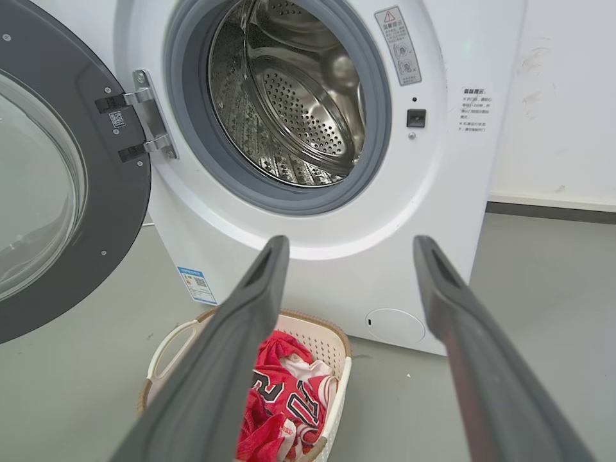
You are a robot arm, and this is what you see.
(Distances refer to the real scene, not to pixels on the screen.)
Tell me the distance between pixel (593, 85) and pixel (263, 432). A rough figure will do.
105 cm
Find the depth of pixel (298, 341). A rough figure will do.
61 cm
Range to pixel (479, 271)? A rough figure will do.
80 cm
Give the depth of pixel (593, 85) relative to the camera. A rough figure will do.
70 cm
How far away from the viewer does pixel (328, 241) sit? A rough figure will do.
55 cm
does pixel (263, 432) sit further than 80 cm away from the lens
no
